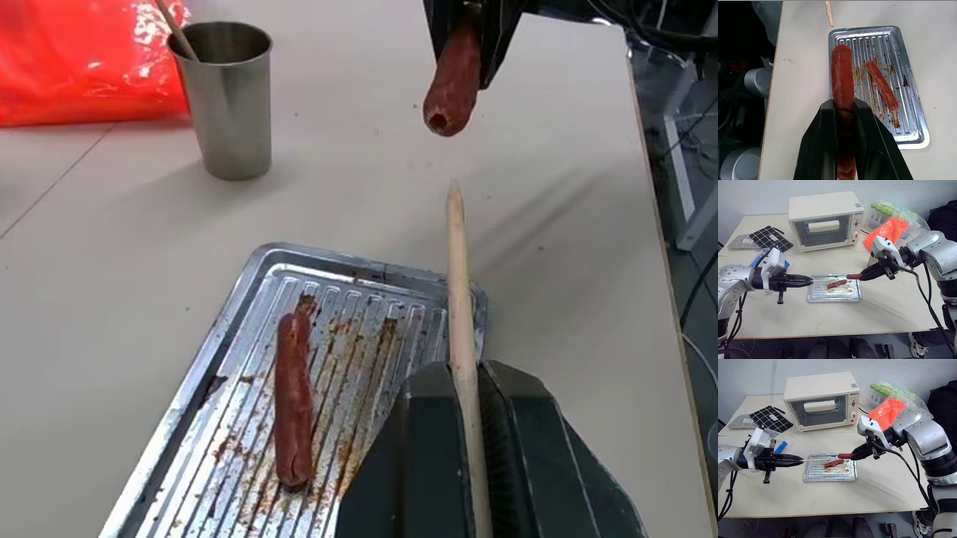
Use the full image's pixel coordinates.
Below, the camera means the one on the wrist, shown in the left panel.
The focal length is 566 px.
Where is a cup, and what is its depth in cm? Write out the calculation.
Location: (230, 99)
Edge pixels: (188, 100), (270, 100)
Span in pixels = 270 − 188 = 82 px
Real span ≈ 5.1 cm
Distance from the camera = focal length × real span ÷ span in pixels = 566 × 5.1 ÷ 82 = 35.2 cm
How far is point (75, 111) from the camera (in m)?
0.423
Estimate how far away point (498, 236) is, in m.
0.389
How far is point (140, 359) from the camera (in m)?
0.292
